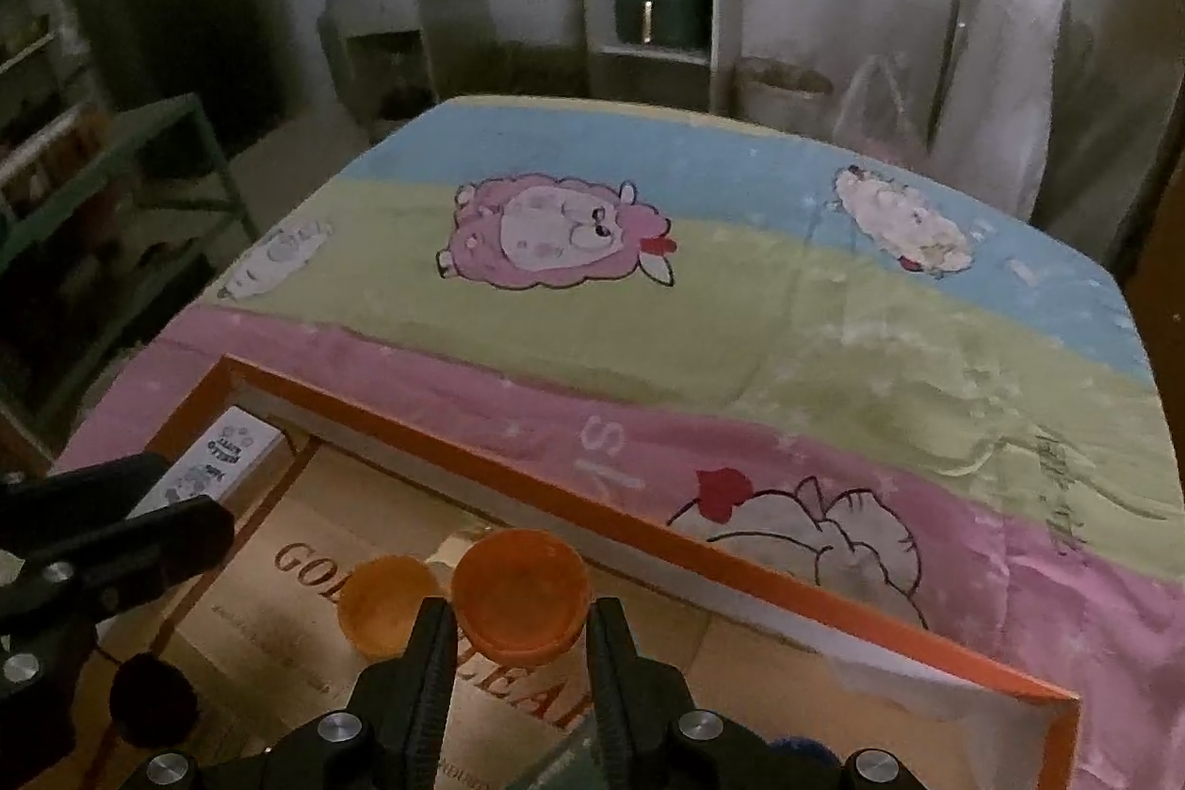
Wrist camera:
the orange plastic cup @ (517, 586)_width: 3.0cm
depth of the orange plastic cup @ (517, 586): 12.4cm
